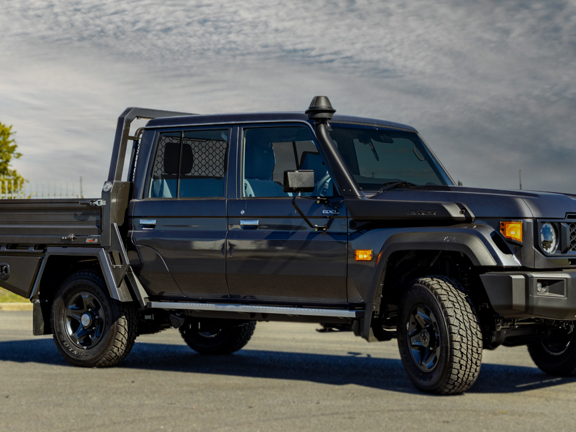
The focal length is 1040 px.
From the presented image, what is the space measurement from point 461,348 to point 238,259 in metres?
2.19

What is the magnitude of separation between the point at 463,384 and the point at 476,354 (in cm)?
26

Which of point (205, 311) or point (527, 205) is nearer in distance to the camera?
point (527, 205)

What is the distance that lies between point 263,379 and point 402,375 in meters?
1.25

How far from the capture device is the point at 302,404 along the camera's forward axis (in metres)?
7.65

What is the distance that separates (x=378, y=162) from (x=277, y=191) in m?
0.92

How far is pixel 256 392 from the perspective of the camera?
8234mm

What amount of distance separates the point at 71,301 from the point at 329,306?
111 inches

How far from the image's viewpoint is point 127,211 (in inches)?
382

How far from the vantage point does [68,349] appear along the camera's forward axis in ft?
32.5

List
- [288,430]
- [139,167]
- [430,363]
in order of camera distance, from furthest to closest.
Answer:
[139,167]
[430,363]
[288,430]

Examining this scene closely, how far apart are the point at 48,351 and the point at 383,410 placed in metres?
5.10

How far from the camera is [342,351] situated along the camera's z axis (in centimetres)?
1116

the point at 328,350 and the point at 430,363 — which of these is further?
the point at 328,350

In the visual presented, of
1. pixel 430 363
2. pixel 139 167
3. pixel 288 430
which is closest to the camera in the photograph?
pixel 288 430

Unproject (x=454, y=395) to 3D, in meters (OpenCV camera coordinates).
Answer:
(1.27, 1.37, 7.92)

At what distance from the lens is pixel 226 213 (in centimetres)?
896

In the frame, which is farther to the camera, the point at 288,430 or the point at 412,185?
the point at 412,185

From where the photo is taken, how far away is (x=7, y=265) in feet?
33.7

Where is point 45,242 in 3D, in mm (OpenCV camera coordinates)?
(-2347, 252, 10028)

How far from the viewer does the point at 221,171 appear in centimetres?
910

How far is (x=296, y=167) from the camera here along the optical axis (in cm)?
875

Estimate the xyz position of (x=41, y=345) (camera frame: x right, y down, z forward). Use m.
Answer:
(-2.83, 1.48, 11.87)
